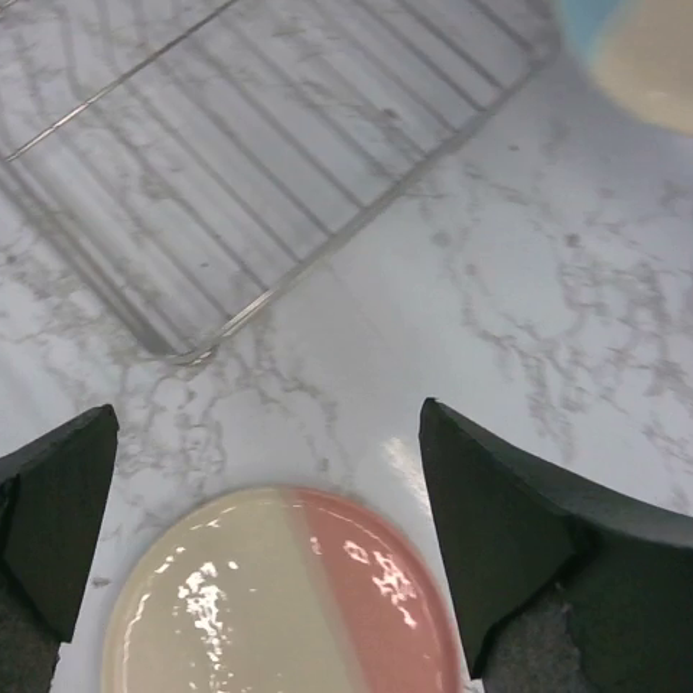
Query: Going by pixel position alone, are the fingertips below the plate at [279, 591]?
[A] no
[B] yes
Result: A
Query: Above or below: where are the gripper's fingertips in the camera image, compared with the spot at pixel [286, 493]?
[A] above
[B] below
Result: A
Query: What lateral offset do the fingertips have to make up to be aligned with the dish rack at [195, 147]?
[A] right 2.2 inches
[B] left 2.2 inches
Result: B
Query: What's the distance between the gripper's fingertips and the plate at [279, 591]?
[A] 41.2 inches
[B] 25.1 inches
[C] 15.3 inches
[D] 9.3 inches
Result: D
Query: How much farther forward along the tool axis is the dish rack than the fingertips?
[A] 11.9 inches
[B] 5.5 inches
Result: A
